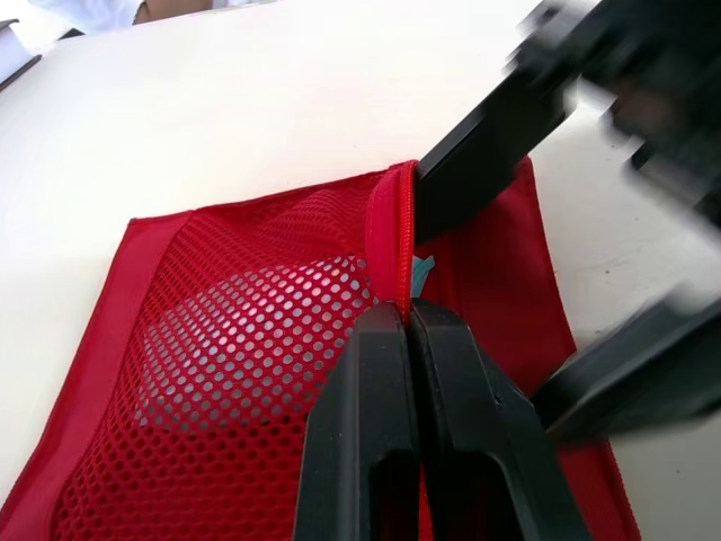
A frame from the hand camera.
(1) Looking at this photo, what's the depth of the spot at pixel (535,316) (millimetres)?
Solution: roughly 143 mm
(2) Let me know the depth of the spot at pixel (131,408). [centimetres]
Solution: roughly 13.3 cm
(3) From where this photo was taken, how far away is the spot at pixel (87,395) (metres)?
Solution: roughly 0.152 m
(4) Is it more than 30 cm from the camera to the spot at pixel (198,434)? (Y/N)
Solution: N
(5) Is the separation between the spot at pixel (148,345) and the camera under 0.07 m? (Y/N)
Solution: N
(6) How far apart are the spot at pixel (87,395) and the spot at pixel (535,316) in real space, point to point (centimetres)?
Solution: roughly 15.5 cm
